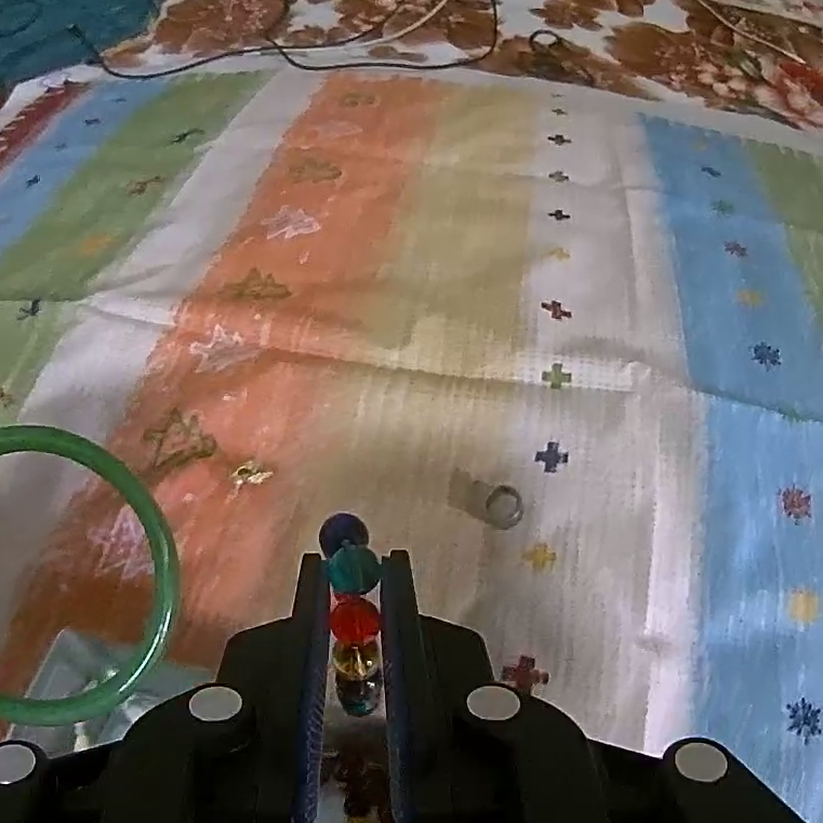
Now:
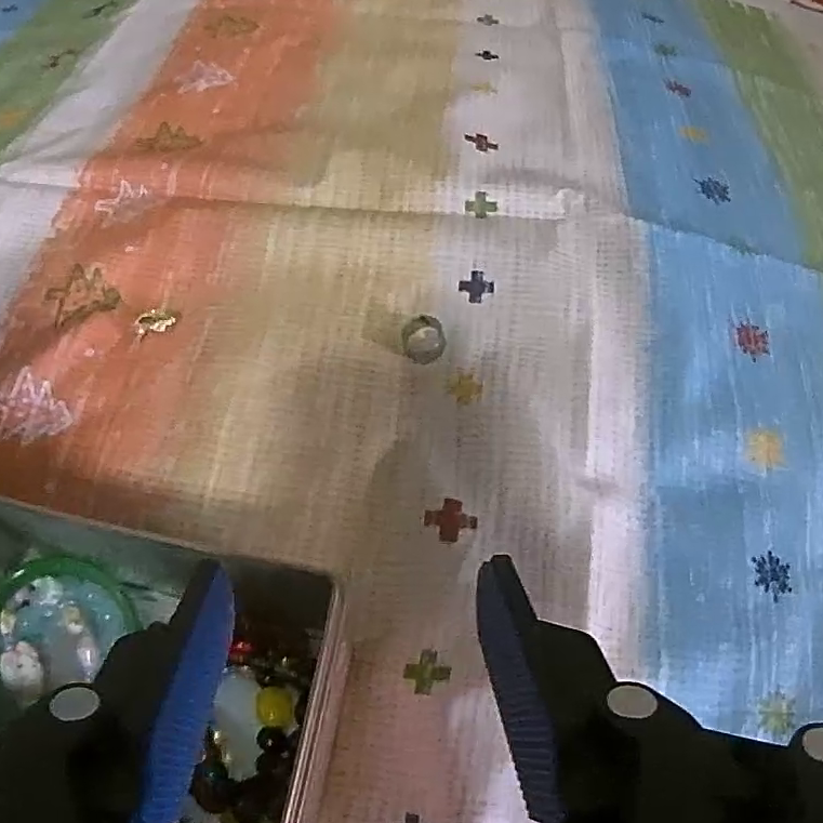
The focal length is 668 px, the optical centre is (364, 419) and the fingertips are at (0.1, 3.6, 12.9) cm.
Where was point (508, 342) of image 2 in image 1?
[579, 512]
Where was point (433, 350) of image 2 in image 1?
[512, 519]
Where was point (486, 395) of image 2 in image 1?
[558, 562]
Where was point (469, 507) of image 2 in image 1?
[541, 665]
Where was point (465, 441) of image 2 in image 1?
[538, 605]
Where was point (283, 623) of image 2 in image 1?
[374, 766]
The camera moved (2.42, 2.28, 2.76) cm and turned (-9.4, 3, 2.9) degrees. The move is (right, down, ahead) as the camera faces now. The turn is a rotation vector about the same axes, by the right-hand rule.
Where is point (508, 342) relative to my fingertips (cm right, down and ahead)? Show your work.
Same point in image 1: (579, 512)
Lens distortion: too large to triangulate
Estimated depth: about 28.4 cm
Right of the camera: about 6.3 cm
Down from the camera: about -3.3 cm
Offset = (right, down, depth) - fingertips = (6.3, -3.3, 28.4) - (0.1, 3.6, 12.9) = (6.2, -6.9, 15.5) cm
Between the fingers? no
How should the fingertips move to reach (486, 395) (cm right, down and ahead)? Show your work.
Same point in image 1: (558, 562)
Lens distortion: too large to triangulate
Estimated depth: about 27.1 cm
Right of the camera = (x - centre x) * depth / focal length = (486 - 364) * 27.1 / 668 = 4.9 cm
Down from the camera = (y - centre y) * depth / focal length = (395 - 419) * 27.1 / 668 = -1.0 cm
Offset = (right, down, depth) - fingertips = (4.9, -1.0, 27.1) - (0.1, 3.6, 12.9) = (4.8, -4.6, 14.2) cm
Between the fingers? no
